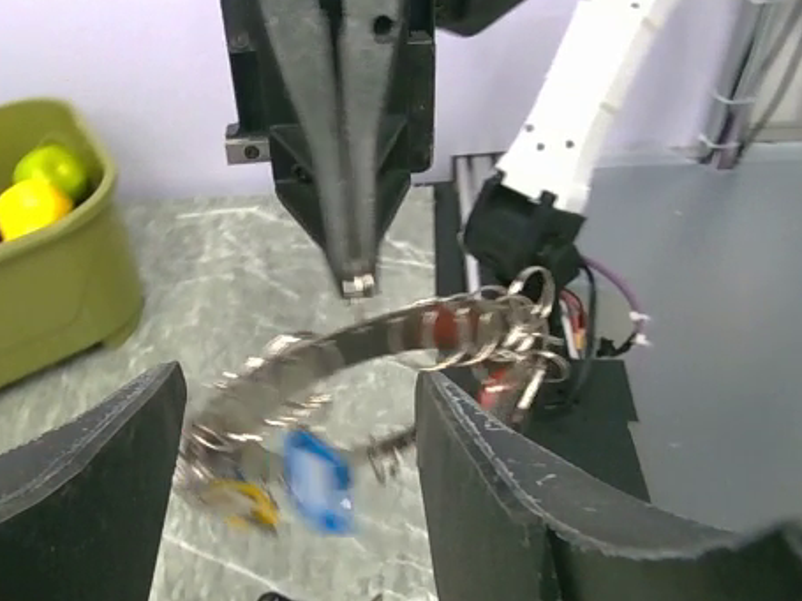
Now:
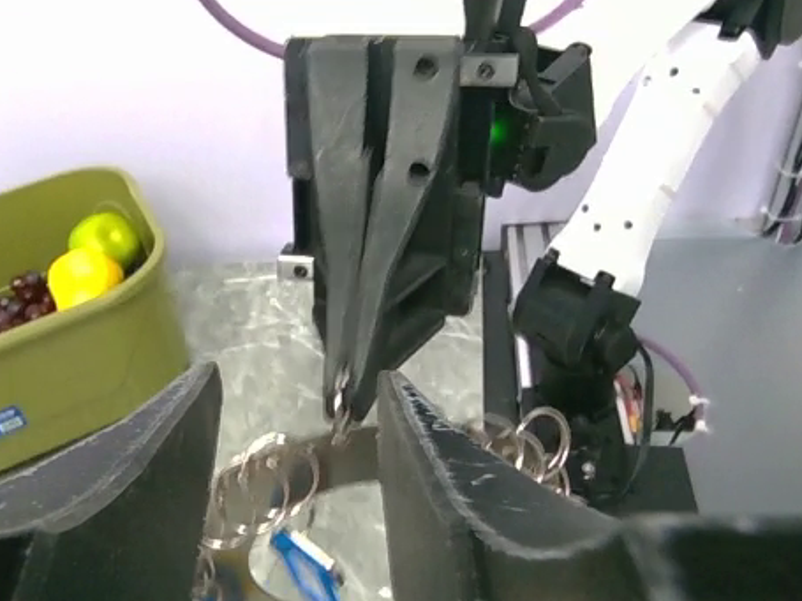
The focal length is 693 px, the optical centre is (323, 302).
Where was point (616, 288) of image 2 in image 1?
[559, 206]
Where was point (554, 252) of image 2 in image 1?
[500, 173]
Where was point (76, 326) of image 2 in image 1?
[26, 256]
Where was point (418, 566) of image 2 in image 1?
on the gripper
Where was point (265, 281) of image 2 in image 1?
[217, 215]
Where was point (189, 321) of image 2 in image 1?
[142, 256]
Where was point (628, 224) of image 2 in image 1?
[569, 144]
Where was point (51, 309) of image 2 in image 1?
out of view
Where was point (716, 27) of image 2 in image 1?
out of view
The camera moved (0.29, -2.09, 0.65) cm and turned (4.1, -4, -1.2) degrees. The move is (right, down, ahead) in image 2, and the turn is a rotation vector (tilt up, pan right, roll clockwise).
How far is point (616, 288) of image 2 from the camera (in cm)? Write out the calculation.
Same point in image 1: (559, 206)
Lens distortion: small
Corrected for the turn = (559, 206) rotated by (-4.1, 4, 1.2) degrees = (614, 260)
Parallax in y = 260 - 288 = -28 px
Pixels from centre = 260 - 302 = -42 px
Depth = (focal length * move down - pixels from centre * move ahead) / parallax = (693 * (-2.09) - (-42) * 0.65) / (-28) = (-1448.37 - (-27.3)) / (-28) = -1421.07 / (-28) = 50.8 cm
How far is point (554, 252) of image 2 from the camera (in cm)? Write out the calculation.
Same point in image 1: (500, 173)
Lens distortion: small
Corrected for the turn = (500, 173) rotated by (-4.1, 4, 1.2) degrees = (553, 226)
Parallax in y = 226 - 252 = -26 px
Pixels from centre = 226 - 302 = -76 px
Depth = (focal length * move down - pixels from centre * move ahead) / parallax = (693 * (-2.09) - (-76) * 0.65) / (-26) = (-1448.37 - (-49.4)) / (-26) = -1398.97 / (-26) = 53.8 cm
